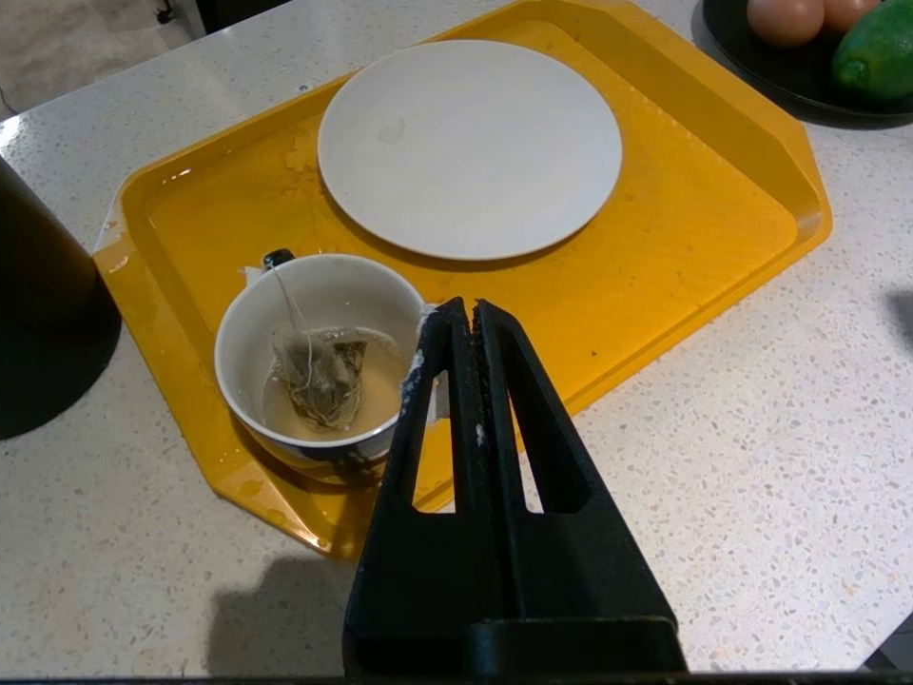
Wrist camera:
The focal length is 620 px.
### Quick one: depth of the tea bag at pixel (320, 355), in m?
0.307 m

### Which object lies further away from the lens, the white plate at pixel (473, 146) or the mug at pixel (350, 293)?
The white plate

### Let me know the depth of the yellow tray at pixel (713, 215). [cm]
41.1 cm

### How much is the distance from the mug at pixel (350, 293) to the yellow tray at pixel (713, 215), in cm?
26.6 cm

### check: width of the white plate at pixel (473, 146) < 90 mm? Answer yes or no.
No

